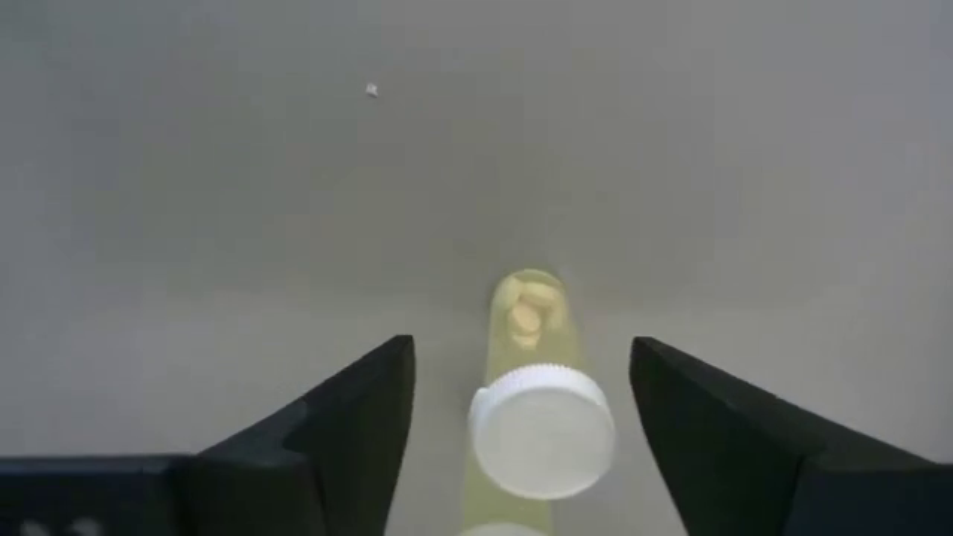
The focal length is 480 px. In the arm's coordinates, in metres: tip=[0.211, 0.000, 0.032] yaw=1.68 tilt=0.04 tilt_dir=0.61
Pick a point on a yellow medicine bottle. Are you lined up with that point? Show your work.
Yellow medicine bottle: pixel (532, 390)
Spot straight below the gripper: (525, 356)
Error right in the image ~ -0.001 m
Error up in the image ~ 0.008 m (measured parallel to the ground, though from here the point appears below the landing spot)
Image right, in the arm's axes = (cos(yaw), sin(yaw)) = (cos(1.68), sin(1.68)) = (-0.109, 0.994)
Image up, in the arm's axes = (-sin(yaw), cos(yaw)) = (-0.994, -0.109)
Move = error right * image right + error up * image up = -0.001 * (-0.109, 0.994) + 0.008 * (-0.994, -0.109) = (-0.008, -0.002) m
Target = tip + move = (0.211, 0.000) + (-0.008, -0.002) = (0.203, -0.002) m
Length of the move = sqrt((-0.008)**2 + (-0.002)**2) = 0.008 m
Lined up (within 0.02 m)? 0.008 < 0.02, so yes
